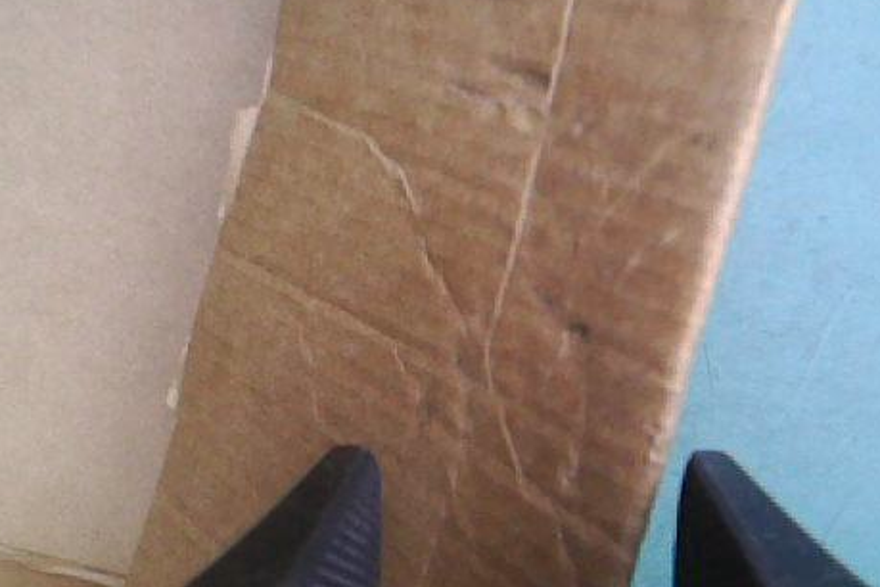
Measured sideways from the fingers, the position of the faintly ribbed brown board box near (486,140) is 0.6 cm left.
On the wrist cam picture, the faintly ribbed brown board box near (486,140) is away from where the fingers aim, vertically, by 4.2 cm up.
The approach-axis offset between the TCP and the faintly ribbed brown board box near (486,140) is 3.3 cm.
